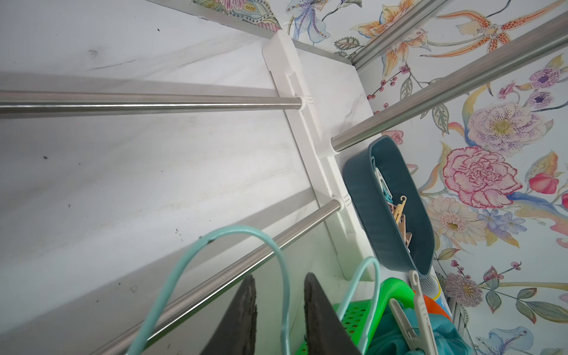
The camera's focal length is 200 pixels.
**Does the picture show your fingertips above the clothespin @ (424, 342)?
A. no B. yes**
B.

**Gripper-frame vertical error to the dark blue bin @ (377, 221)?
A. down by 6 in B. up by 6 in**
A.

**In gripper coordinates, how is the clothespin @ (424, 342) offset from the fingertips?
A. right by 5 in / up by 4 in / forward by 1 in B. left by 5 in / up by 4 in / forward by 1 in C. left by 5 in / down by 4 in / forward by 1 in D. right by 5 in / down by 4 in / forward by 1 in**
D.

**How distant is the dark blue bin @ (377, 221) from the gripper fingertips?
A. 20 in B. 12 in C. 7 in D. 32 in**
B.

